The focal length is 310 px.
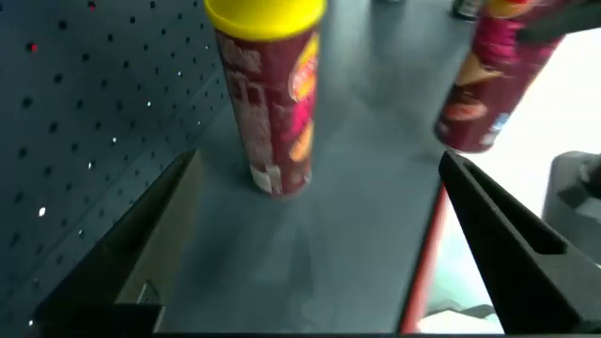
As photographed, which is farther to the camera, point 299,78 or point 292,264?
point 292,264

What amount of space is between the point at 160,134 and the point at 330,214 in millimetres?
194

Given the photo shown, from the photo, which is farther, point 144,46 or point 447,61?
point 447,61

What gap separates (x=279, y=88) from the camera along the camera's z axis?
202 millimetres

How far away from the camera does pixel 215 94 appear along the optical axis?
377mm

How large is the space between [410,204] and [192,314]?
0.783ft

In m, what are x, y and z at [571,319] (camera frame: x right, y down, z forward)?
(0.059, 0.031, 0.066)

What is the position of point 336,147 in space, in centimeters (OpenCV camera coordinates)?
(4.5, -3.3, 36.8)

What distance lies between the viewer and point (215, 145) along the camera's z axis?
0.374 metres

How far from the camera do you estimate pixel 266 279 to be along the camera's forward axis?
0.289 m

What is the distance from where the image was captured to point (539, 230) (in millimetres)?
86

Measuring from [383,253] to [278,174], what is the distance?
12.8cm

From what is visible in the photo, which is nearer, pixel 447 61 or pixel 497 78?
pixel 497 78

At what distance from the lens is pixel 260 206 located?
332mm

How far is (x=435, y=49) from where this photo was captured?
1.495 feet

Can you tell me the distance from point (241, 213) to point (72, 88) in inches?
7.08

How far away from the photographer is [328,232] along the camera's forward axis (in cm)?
31.4

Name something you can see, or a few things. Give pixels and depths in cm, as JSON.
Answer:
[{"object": "can", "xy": [272, 103], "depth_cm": 21.3}]
